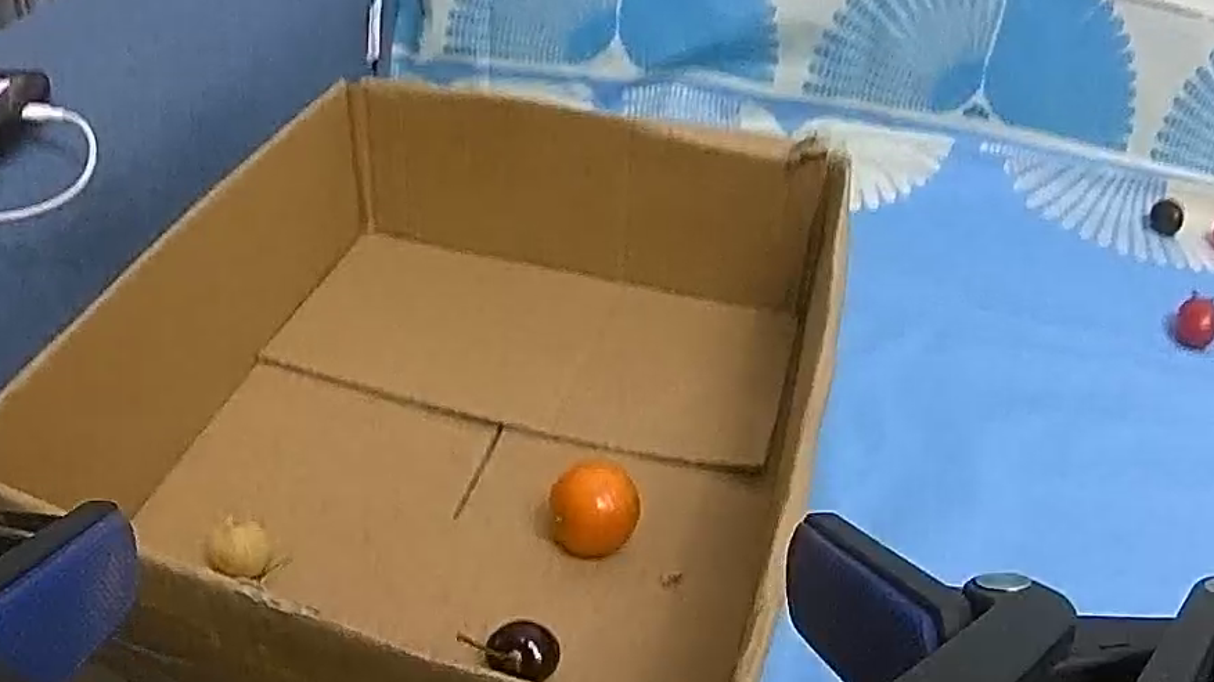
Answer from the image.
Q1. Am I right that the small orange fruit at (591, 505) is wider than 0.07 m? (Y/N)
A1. N

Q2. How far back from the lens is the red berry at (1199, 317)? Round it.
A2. 0.52 m

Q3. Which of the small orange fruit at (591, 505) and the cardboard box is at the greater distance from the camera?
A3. the cardboard box

